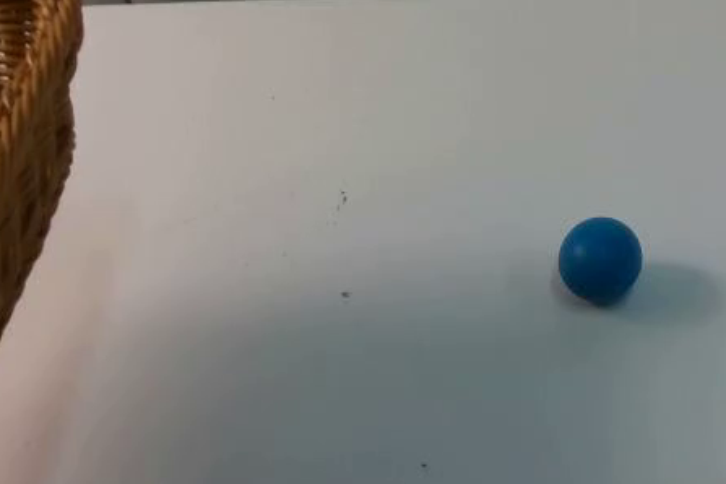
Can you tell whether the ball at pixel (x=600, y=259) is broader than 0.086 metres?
nope
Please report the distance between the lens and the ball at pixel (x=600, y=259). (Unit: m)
0.496
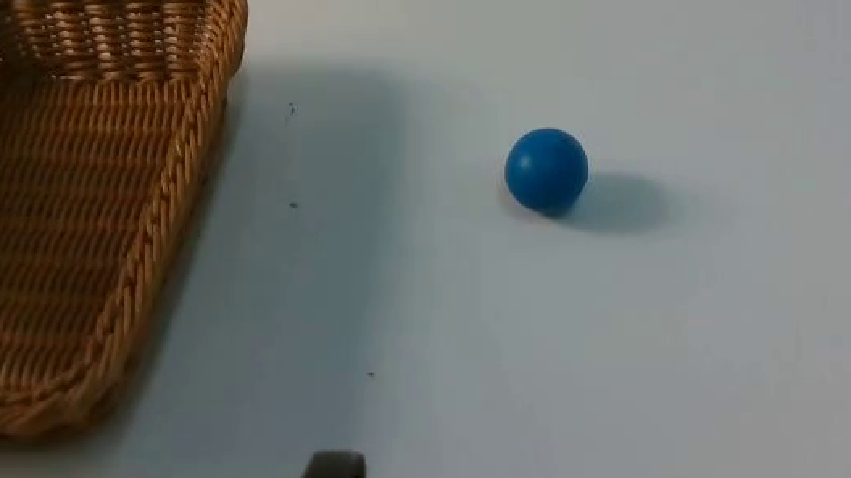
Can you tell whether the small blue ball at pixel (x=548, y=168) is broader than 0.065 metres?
nope
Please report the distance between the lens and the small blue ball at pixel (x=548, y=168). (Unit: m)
0.495
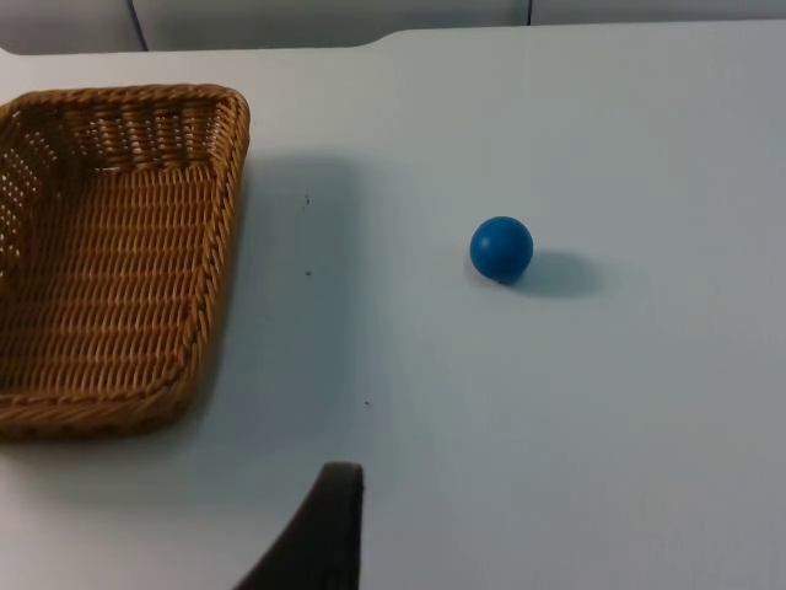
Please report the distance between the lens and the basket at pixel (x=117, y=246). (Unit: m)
0.545
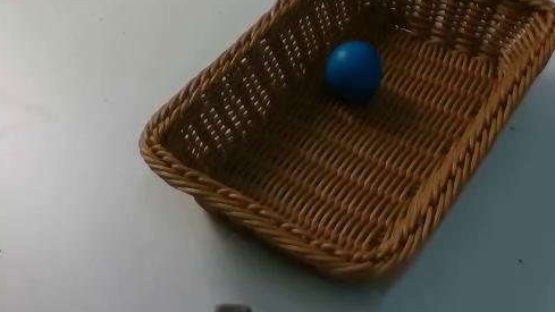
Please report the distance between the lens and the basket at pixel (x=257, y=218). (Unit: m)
0.412
